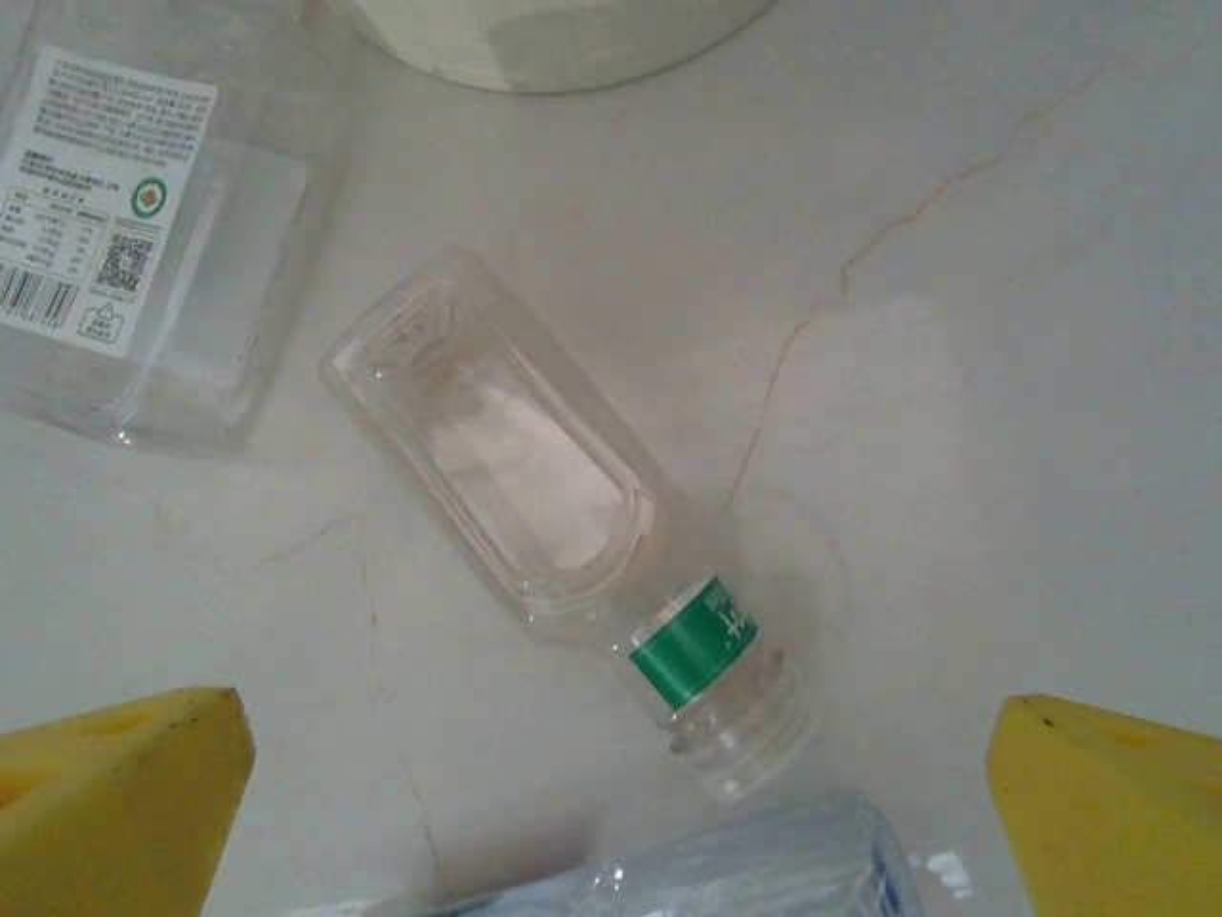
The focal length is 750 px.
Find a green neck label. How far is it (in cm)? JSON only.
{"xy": [697, 644], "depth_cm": 19.1}
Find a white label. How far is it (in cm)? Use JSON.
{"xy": [100, 157], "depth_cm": 22.0}
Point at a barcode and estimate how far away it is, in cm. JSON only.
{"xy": [31, 297], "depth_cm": 21.8}
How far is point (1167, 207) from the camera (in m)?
0.231
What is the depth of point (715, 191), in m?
0.248
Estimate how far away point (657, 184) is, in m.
0.251
